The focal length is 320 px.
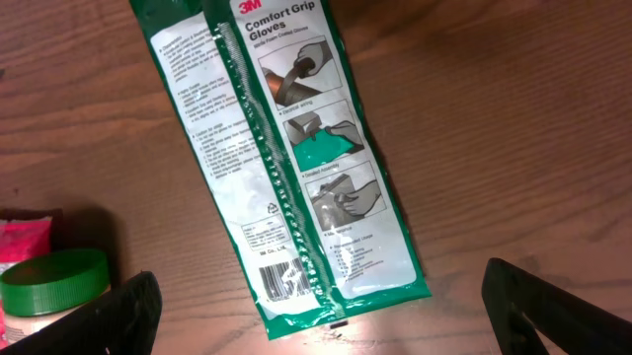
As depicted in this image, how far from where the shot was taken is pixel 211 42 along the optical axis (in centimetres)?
22.7

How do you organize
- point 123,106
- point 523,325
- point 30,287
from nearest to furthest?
point 523,325, point 30,287, point 123,106

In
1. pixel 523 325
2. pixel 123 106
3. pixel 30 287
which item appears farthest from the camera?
pixel 123 106

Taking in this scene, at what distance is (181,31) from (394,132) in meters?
0.173

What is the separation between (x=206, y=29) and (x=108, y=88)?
0.101 metres

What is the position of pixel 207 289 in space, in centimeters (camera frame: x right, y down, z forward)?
(-9.2, 9.9, 27.9)

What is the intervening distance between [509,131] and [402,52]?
98mm

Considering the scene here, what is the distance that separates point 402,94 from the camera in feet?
0.779

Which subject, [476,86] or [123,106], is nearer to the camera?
[476,86]

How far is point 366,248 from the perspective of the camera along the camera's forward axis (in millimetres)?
240

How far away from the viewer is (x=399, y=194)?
25.0cm

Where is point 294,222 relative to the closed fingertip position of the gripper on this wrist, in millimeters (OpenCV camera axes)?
(-14, 0, 148)

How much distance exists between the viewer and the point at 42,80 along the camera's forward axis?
260mm

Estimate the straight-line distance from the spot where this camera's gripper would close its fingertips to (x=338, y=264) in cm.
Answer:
15.5

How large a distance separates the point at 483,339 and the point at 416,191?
13.9 cm

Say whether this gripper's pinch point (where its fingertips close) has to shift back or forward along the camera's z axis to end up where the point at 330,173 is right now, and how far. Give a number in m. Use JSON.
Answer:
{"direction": "forward", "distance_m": 0.137}

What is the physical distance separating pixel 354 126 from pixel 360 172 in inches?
1.29

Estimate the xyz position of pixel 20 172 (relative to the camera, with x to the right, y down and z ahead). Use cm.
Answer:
(-25.4, -0.3, 27.6)

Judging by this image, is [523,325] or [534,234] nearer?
[523,325]

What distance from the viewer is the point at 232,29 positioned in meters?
0.224

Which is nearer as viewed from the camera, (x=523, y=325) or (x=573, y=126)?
(x=523, y=325)

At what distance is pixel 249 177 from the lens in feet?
0.792

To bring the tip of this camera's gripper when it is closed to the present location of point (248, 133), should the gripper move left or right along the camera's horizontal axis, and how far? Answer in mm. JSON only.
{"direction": "left", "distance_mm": 47}

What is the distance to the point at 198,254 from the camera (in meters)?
0.274

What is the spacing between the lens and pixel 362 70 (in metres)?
0.237

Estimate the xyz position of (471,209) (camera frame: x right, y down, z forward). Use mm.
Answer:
(122, 26, 247)
